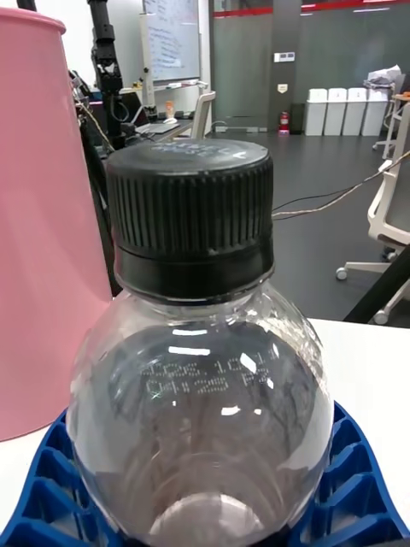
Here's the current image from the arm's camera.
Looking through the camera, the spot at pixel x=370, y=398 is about 22.6 centimeters away.
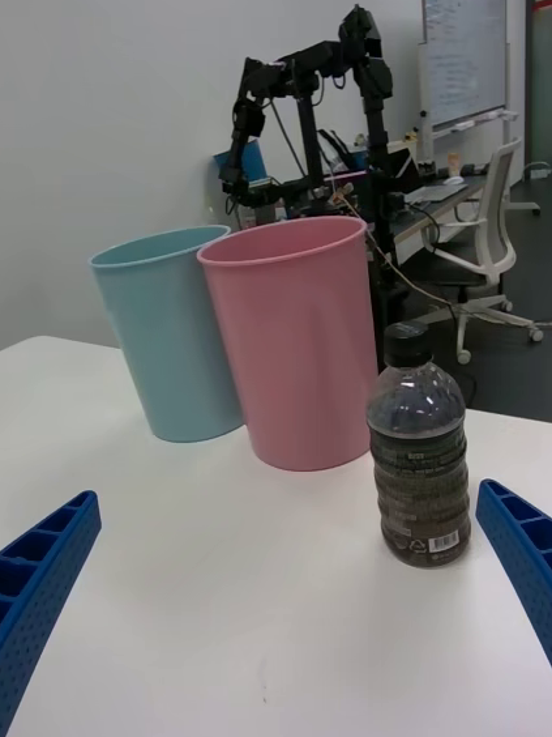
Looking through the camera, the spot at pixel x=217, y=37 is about 202.9 centimeters away.
